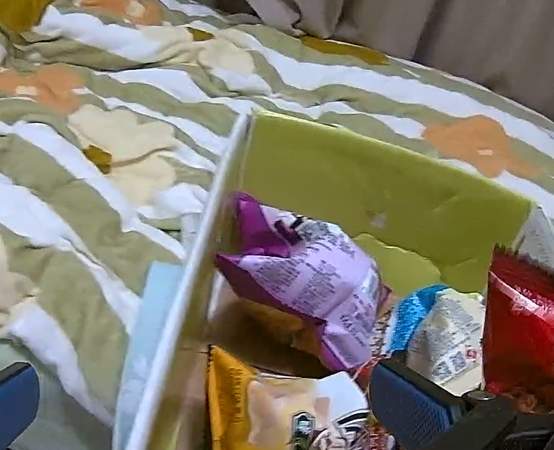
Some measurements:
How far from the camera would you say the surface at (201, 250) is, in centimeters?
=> 24.0 centimetres
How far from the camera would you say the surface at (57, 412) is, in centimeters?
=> 53.4 centimetres
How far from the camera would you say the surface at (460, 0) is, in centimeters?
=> 128.8 centimetres
